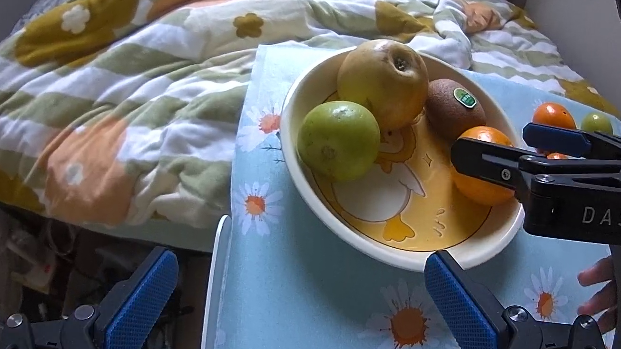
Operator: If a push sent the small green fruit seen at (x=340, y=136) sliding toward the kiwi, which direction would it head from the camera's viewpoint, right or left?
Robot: right
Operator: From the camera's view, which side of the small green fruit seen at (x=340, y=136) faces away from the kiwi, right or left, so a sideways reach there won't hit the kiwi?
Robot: left
